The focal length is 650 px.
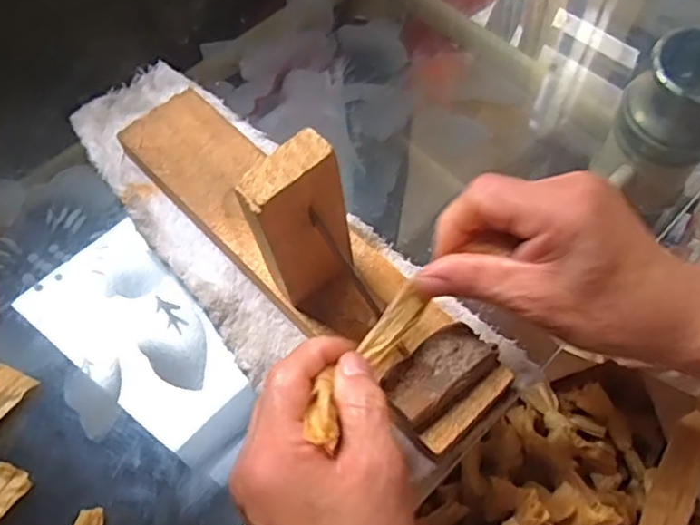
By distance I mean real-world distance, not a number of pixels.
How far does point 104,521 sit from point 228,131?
23.4 centimetres

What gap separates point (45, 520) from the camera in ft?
1.073

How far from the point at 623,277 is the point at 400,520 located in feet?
0.438

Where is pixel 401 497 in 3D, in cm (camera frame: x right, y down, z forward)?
(2.0, 9.0, 24.7)

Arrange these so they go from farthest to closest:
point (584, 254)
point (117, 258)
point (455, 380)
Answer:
1. point (117, 258)
2. point (455, 380)
3. point (584, 254)

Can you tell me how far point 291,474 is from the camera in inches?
9.71

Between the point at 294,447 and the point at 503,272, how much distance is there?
4.74 inches

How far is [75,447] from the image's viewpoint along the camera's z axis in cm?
34.0

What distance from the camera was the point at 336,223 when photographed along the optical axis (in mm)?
313

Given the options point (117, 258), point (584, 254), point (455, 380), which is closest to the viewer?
point (584, 254)

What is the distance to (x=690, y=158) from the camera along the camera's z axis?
1.637ft

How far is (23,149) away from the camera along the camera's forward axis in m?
0.442

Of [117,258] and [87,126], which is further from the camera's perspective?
[87,126]

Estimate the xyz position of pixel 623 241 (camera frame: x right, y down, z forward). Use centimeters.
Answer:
(11.3, -0.9, 26.9)

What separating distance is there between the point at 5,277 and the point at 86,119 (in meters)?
0.119

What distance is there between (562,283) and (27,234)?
320 mm

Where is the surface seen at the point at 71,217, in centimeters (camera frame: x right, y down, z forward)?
(-17.7, -2.9, 41.3)

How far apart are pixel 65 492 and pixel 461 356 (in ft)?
0.693

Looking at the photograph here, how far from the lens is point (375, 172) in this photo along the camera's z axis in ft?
1.441

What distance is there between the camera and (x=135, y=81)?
459 mm

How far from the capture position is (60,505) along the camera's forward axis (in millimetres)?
328

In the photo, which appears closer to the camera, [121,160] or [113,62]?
[121,160]
